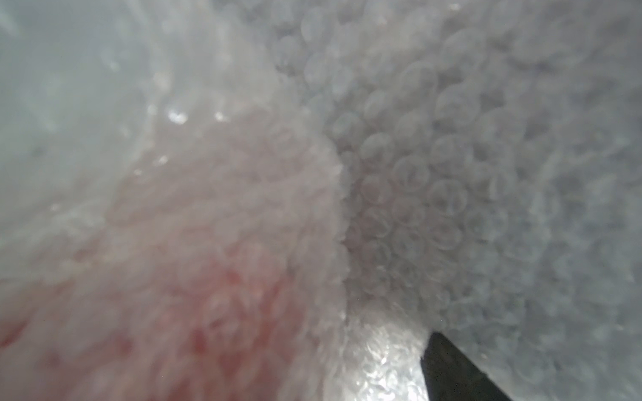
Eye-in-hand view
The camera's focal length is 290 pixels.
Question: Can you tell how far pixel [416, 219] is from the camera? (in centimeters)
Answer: 9.0 cm

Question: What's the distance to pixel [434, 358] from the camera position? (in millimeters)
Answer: 95 mm

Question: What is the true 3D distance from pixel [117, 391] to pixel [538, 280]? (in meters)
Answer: 0.113 m

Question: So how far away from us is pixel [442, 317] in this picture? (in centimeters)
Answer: 9.8 cm

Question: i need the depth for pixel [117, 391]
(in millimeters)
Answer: 68 mm

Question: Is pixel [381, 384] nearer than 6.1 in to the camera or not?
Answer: yep

